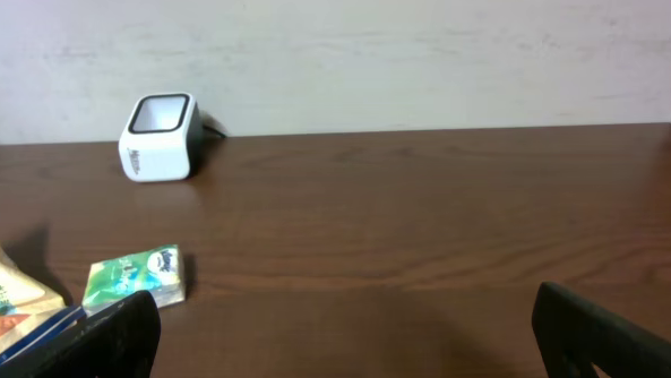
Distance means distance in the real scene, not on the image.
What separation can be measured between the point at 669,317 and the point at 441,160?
293 mm

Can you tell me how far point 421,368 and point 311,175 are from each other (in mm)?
292

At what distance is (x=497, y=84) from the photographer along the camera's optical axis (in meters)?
0.567

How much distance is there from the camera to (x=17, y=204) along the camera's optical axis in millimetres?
465

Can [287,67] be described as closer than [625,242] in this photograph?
No

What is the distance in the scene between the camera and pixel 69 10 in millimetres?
520

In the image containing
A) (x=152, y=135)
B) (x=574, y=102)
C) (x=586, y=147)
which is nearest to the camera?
(x=152, y=135)

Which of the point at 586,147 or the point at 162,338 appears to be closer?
the point at 162,338

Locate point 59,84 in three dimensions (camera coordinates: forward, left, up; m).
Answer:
(0.572, 0.431, 0.163)

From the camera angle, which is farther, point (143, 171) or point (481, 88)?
point (481, 88)

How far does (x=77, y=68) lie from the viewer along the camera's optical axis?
56.0cm

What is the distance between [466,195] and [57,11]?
24.20 inches

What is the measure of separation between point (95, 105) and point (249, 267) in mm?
443

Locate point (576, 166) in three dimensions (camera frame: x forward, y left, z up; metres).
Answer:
(0.475, -0.317, 0.029)

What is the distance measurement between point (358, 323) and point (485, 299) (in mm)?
107

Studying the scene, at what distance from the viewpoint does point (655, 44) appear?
535 mm

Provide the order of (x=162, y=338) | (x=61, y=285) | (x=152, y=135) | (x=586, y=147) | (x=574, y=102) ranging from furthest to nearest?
(x=574, y=102), (x=586, y=147), (x=152, y=135), (x=61, y=285), (x=162, y=338)

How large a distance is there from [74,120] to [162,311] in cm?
46.5

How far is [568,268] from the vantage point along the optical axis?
322mm

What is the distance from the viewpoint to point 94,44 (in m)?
0.542

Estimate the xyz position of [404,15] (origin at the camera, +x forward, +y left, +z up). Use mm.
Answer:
(518, -98, 247)

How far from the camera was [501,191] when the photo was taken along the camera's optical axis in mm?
434

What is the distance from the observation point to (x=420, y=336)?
0.271 metres
